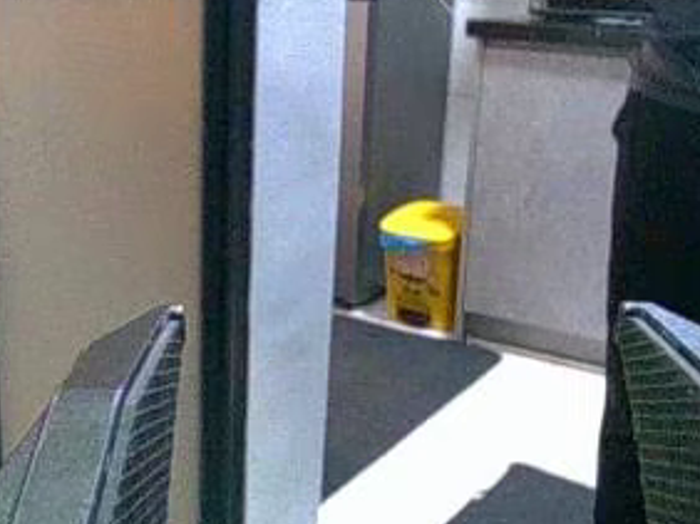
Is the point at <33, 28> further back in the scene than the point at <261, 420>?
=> Nope
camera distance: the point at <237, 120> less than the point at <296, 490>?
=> Yep
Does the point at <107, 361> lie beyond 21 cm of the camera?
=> Nope
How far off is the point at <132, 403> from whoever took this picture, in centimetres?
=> 8.9 cm
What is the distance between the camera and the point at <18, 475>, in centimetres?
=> 8.1 cm
